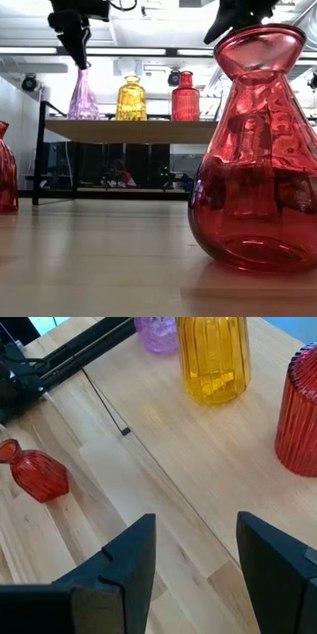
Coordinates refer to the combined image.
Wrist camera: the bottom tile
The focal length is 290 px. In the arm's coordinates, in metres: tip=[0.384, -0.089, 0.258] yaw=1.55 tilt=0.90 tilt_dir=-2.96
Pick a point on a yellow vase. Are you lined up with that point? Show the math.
Yellow vase: pixel (213, 356)
Where the gripper would land if lowered straight down: (235, 600)
Gap right in the image ≈ 0.011 m (as if seen from straight overhead; perspective puts the point's pixel left of the landing spot)
Gap up in the image ≈ 0.161 m
Image right, in the arm's axes = (cos(yaw), sin(yaw)) = (cos(1.55), sin(1.55)) = (0.021, 1.000)
Image up, in the arm's axes = (-sin(yaw), cos(yaw)) = (-1.000, 0.021)
Move = gap right × image right + gap up × image up = 0.011 × (0.021, 1.000) + 0.161 × (-1.000, 0.021) = (-0.161, 0.014) m
New position = tip + move = (0.384, -0.089) + (-0.161, 0.014) = (0.223, -0.075) m
Length of the move = √((-0.161)² + 0.014²) = 0.162 m
Lined up (within 0.02 m)? 0.162 ≥ 0.02, so no
